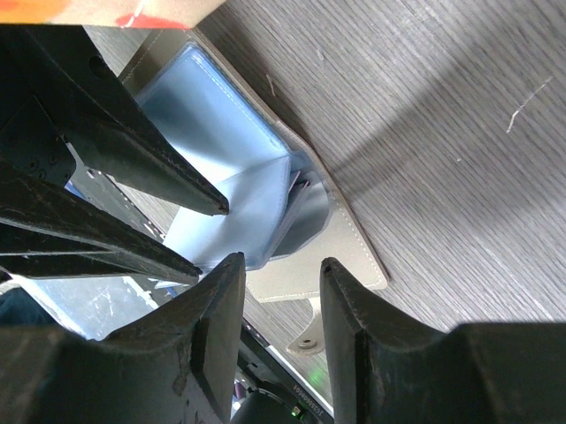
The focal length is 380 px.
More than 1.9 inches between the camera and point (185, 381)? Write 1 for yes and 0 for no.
1

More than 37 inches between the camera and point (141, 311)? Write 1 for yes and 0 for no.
0

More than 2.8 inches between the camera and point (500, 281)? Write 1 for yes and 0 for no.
1

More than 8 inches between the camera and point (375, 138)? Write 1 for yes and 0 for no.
0

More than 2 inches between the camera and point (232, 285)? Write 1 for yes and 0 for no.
1

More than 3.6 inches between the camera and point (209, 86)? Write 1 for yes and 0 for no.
1

